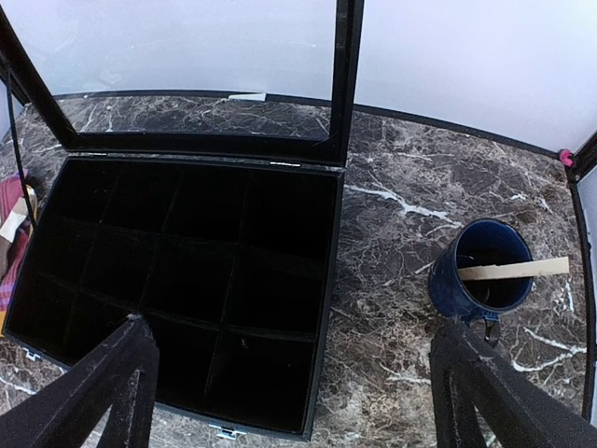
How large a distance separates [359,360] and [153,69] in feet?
1.24

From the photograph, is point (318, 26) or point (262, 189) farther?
point (262, 189)

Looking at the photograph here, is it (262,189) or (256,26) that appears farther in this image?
(262,189)

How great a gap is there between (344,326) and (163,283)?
18.6 centimetres

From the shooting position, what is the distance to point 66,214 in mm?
327

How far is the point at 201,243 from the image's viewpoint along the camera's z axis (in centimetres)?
29.9

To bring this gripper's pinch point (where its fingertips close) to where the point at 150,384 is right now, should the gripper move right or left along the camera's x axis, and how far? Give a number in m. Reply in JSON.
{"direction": "left", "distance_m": 0.040}

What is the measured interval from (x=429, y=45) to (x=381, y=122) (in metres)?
0.13

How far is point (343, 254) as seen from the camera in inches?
13.66

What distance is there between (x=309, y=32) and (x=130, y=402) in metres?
0.27

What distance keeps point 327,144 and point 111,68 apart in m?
0.26

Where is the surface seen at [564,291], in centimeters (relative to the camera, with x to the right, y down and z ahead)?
(35.6, 8.6, 30.1)

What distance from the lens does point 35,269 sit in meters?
0.29

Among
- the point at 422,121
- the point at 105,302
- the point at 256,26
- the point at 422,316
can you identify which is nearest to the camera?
the point at 256,26

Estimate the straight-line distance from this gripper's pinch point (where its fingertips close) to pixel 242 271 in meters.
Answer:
0.21

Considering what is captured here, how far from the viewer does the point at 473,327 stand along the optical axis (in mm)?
298

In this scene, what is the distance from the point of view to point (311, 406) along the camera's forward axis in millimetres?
217

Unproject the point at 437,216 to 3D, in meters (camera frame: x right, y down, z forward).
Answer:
(0.179, -0.011, 0.358)

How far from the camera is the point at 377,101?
17.04 inches

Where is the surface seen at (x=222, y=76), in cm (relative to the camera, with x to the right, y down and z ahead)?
(-7.0, -15.5, 30.5)

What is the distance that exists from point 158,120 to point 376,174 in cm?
27.5

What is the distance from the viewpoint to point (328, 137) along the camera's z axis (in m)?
0.29

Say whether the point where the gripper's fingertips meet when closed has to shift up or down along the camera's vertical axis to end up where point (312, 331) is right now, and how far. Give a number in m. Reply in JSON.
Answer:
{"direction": "down", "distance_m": 0.062}

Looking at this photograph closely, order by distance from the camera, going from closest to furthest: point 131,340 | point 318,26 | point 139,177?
point 131,340
point 318,26
point 139,177

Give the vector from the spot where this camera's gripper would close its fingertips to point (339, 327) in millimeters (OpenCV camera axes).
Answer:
(50, 74, 233)

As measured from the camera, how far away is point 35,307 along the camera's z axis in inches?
11.05

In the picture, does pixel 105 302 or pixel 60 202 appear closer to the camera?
pixel 105 302
